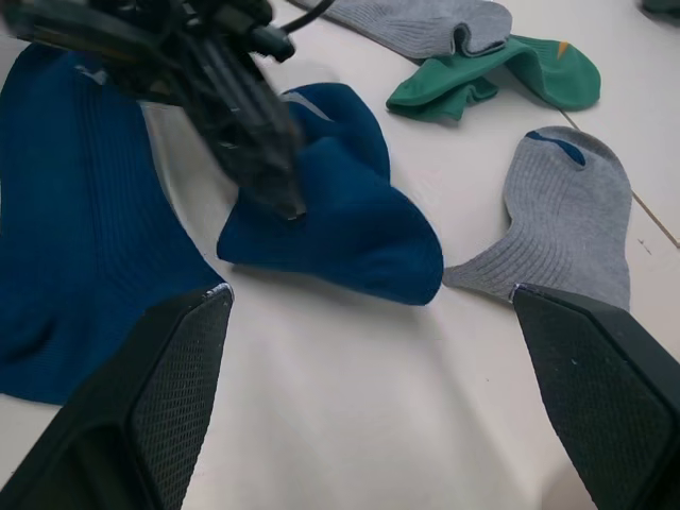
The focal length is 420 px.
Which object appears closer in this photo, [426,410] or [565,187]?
[426,410]

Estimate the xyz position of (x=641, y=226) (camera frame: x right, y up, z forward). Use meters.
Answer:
(0.191, 0.016, 0.259)

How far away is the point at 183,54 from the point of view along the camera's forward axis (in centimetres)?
14.8

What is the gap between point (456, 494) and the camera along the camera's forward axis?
16.4 cm

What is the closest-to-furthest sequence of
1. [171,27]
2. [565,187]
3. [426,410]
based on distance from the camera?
1. [171,27]
2. [426,410]
3. [565,187]

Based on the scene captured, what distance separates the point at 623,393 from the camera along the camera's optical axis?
64 millimetres

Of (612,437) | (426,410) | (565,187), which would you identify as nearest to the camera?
(612,437)

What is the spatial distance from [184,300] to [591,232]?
0.234 meters

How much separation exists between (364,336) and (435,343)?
0.034 m

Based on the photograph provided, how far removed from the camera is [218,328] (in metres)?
0.094

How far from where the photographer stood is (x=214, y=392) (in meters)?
0.091

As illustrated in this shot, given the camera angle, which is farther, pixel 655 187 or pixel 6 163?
pixel 655 187

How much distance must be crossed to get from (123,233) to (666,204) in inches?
12.99

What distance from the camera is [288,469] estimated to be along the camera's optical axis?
158mm

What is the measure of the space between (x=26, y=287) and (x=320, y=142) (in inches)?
5.42

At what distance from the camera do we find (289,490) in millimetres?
155

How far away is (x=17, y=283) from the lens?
17.2 centimetres

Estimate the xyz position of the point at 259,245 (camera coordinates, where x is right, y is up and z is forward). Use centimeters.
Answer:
(-3.5, 0.3, 18.3)

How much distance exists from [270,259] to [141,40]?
96mm

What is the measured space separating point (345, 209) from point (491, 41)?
8.10 inches

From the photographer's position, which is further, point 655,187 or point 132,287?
point 655,187

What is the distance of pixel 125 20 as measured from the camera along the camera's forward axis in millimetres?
144

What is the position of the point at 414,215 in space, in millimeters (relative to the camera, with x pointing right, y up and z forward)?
(29, 15, 164)
